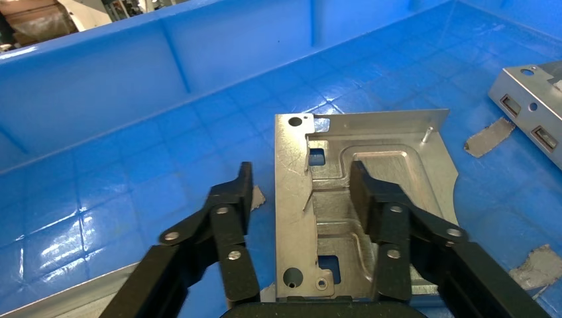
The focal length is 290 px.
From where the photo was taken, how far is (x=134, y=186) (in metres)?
0.219

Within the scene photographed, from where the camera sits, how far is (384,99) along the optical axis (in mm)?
261

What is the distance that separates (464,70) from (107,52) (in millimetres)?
314

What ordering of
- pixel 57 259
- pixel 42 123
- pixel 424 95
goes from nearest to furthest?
pixel 57 259 < pixel 42 123 < pixel 424 95

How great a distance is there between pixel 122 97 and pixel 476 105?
0.994 ft

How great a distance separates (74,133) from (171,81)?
91 mm

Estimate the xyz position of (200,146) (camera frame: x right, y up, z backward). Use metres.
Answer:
(-0.068, 0.014, -0.240)

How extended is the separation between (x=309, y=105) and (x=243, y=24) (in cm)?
9.0

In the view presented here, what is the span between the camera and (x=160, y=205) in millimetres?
207

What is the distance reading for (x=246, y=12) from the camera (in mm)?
241

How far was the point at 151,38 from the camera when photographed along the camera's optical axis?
0.217 metres

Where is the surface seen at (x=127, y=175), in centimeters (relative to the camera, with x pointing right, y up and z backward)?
(-12.2, -1.0, -22.6)

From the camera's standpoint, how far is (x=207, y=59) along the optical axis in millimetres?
254

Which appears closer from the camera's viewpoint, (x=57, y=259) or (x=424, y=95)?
(x=57, y=259)

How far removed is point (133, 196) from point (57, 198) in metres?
0.060

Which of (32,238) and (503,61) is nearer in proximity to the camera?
(32,238)

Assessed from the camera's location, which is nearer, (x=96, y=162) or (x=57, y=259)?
(x=57, y=259)

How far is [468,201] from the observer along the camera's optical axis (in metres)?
0.193

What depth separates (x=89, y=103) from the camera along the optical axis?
229 millimetres

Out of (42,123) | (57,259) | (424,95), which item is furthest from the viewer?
(424,95)

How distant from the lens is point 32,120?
21.8 cm

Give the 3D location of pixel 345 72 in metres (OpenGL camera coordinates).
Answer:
(0.064, 0.090, -0.288)

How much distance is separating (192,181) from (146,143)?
0.209 ft
